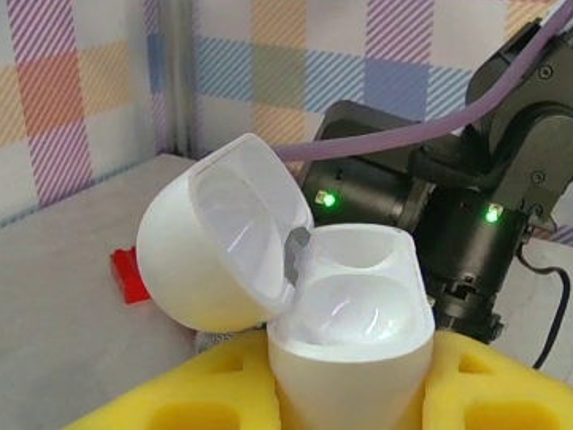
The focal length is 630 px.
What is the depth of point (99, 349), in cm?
49.4
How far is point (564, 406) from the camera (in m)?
0.07
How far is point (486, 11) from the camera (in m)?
0.74
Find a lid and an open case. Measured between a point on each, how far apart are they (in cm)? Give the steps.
Lid: at (218, 234), depth ≈ 7.4 cm
Open case: at (345, 313), depth ≈ 7.9 cm
Offset in the image plane ≈ 1.8 cm
Depth offset = 7.9 − 7.4 = 0.5 cm
Straight-line distance = √(offset in the image plane² + depth offset²) = √(1.8² + 0.5²) = 1.9 cm
